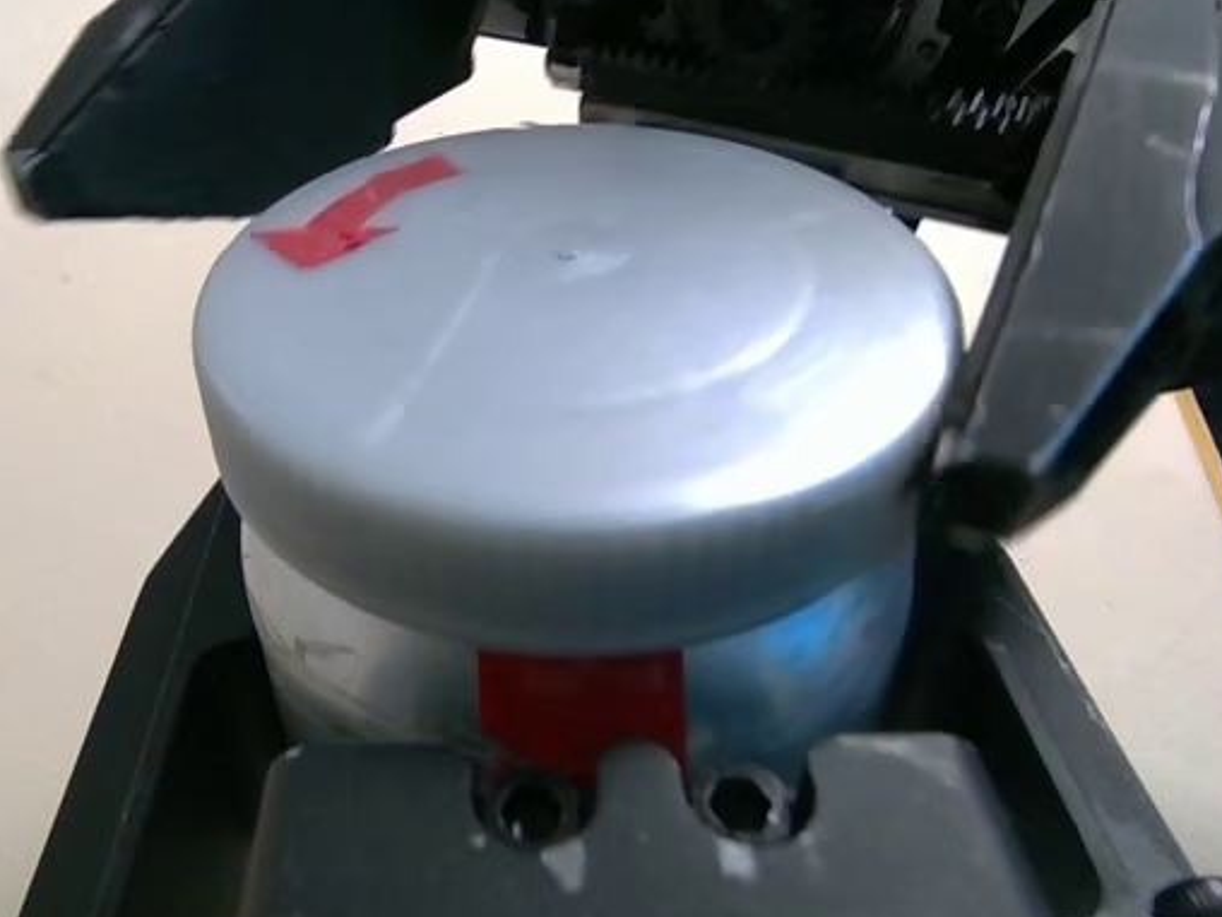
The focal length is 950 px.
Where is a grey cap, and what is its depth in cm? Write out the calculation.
Pixel: (612, 395)
Edges: (203, 389), (944, 389)
Size in the image = 944 - 203 = 741 px
Actual size: about 5.4 cm
Distance = focal length * actual size / size in the image = 950 * 5.4 / 741 = 6.9 cm
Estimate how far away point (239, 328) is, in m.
0.073
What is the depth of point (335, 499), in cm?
6.1
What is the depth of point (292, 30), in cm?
12.8
